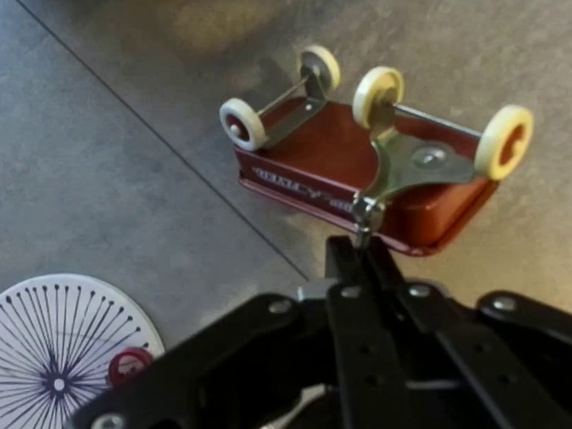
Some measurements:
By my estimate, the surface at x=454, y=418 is 9 cm from the camera.
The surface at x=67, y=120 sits 25 cm from the camera.
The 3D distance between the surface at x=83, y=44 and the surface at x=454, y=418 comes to 24 cm.
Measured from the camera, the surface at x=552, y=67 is 23 cm away.
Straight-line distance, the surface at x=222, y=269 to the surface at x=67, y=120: 11 cm.
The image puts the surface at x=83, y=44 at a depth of 25 cm.
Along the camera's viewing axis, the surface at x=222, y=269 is 24 cm out.
